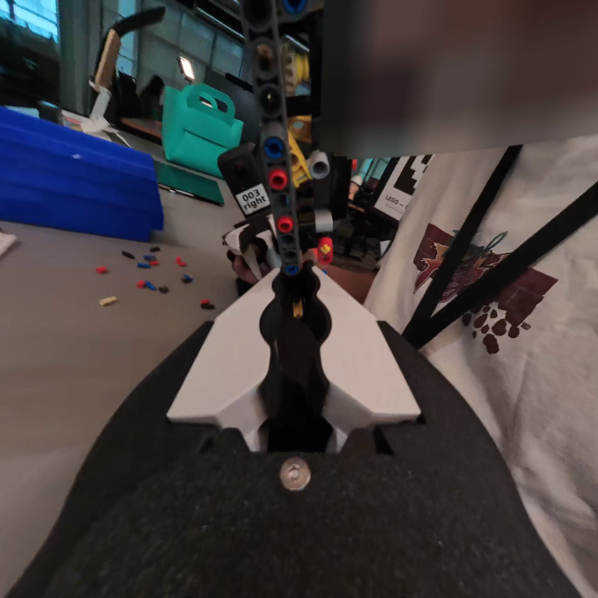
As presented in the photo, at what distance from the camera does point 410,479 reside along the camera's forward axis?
0.049 metres

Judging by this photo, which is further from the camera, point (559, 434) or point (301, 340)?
point (301, 340)

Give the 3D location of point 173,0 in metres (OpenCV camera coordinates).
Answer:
(-2.337, -5.533, 4.655)

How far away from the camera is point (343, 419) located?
0.227 ft

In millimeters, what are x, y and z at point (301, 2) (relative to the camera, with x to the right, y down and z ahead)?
(1, -76, 65)

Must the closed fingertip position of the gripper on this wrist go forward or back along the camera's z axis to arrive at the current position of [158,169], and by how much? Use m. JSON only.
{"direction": "forward", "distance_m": 0.709}

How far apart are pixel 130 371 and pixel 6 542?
0.108 meters

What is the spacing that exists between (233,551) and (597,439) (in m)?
0.194

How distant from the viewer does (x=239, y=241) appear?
0.764 feet

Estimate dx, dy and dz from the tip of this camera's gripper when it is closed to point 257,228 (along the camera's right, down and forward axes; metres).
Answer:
(-0.053, -0.075, 0.165)

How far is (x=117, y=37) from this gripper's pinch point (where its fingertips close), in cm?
157.6

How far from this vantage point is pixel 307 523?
1.70 inches

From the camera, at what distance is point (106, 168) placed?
1.070 ft

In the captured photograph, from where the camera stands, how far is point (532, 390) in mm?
160

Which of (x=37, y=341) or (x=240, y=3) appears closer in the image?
(x=240, y=3)

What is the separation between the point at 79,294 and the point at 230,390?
289 mm

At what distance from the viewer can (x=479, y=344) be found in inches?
7.93

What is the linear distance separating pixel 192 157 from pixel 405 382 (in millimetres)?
1325

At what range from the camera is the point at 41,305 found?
23.5 centimetres

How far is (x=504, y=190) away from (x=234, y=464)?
269 mm

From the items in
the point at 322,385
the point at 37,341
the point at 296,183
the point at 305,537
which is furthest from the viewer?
the point at 37,341

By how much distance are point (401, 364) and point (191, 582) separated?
0.219ft

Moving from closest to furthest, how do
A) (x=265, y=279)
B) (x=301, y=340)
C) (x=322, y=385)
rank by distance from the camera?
1. (x=322, y=385)
2. (x=265, y=279)
3. (x=301, y=340)

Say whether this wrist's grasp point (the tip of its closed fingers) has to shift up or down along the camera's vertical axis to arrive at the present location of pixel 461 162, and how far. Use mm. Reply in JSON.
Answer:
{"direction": "up", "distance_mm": 129}

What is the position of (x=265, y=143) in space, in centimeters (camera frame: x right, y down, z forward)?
(-1.0, -4.9, 7.8)

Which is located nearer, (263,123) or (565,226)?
(263,123)

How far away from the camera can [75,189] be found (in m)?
0.329
